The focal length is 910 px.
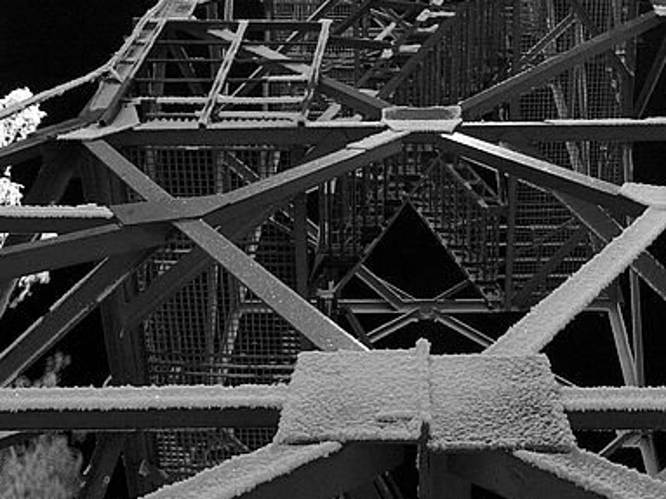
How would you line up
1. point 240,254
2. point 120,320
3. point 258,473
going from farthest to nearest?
point 120,320, point 240,254, point 258,473

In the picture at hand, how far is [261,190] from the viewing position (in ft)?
14.6

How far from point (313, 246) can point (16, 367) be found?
599 centimetres

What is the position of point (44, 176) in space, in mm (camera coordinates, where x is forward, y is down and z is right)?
(5306, -422, -1609)

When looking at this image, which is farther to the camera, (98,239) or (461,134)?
(461,134)

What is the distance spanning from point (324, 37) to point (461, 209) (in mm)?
4345

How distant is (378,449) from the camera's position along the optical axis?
262cm

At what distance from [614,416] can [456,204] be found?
322 inches

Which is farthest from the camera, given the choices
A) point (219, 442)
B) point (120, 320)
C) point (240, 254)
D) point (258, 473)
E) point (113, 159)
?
point (219, 442)

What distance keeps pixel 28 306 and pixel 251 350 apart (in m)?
14.6

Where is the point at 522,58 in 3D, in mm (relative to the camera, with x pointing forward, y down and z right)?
(10053, -2175, 2155)

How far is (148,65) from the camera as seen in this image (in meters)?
6.77

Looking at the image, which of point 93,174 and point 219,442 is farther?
point 219,442

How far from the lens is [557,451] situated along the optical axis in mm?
2483

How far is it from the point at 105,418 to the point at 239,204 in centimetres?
175

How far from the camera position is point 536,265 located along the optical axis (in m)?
10.7

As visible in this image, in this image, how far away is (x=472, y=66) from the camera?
9795mm

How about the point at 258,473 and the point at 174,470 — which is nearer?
the point at 258,473

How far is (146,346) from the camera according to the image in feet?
28.3

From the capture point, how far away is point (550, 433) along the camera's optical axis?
8.29 ft

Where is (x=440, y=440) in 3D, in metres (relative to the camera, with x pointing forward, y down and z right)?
(2.48, 0.51, 0.30)

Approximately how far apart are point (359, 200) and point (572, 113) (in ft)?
10.7

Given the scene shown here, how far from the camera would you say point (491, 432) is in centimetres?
250
